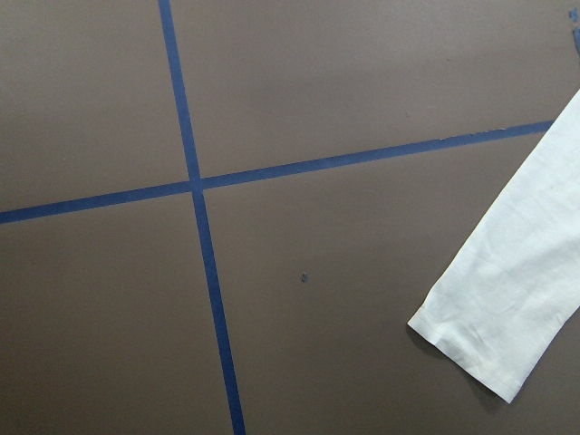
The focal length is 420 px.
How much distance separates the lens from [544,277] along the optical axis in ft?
1.307

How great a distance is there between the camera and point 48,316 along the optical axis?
351 millimetres

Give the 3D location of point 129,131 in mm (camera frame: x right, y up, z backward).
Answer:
(-142, 77, -371)

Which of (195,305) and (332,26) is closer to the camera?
(195,305)

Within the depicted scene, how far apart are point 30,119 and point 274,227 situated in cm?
23.0

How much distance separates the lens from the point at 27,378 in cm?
34.5

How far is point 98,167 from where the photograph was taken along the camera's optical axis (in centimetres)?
36.5

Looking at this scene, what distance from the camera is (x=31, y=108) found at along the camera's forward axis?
1.192ft

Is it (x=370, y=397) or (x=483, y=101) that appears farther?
(x=483, y=101)

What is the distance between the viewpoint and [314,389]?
369mm

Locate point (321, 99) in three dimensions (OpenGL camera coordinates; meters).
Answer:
(0.029, 0.112, -0.392)

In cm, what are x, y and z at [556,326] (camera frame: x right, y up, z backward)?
(25.1, -10.1, -39.6)

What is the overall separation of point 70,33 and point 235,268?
25.5cm

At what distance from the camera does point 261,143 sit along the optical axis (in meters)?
0.382

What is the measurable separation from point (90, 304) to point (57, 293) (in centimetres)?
2.9

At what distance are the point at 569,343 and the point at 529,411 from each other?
75 mm

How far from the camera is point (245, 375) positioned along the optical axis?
1.193 ft

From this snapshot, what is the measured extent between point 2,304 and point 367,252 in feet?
1.029

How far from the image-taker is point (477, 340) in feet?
1.266

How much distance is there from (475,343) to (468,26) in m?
0.304

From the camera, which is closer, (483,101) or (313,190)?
(313,190)
